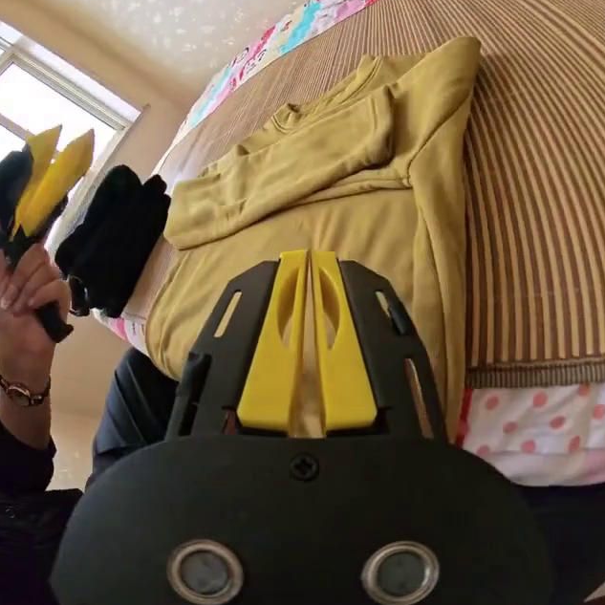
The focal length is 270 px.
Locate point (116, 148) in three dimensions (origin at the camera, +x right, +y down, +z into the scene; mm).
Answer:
(-1301, -1008, 1368)

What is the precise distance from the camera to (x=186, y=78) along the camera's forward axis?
1.391 m

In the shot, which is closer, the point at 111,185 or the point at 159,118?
the point at 111,185

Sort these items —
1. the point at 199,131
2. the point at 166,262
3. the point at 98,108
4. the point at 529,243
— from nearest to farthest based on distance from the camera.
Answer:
1. the point at 529,243
2. the point at 166,262
3. the point at 199,131
4. the point at 98,108

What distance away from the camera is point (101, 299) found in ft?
1.967

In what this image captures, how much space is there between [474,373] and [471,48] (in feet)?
0.966

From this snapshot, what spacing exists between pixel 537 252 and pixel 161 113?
2.294 meters

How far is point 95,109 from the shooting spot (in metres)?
1.290

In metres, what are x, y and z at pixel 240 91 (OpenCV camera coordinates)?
(-0.218, -0.719, 0.721)

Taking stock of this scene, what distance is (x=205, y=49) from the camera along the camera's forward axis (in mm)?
1149

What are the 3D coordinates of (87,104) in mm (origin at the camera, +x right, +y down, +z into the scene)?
(-1648, -1408, 1239)

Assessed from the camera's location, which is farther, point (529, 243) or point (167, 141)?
point (167, 141)

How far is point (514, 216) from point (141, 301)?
25.36 inches

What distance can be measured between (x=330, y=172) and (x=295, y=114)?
205 millimetres

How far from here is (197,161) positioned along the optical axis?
681 millimetres

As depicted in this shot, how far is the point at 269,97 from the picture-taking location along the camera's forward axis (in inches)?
20.31

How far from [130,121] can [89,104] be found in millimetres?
391

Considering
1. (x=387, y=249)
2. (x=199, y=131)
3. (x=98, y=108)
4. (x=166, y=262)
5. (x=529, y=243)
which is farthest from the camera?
(x=98, y=108)

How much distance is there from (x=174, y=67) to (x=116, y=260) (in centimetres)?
175.0

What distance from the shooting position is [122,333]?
0.579 meters

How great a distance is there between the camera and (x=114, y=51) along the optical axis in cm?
108.7

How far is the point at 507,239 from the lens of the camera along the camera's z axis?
14.5 centimetres

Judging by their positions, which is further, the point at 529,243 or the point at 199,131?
the point at 199,131
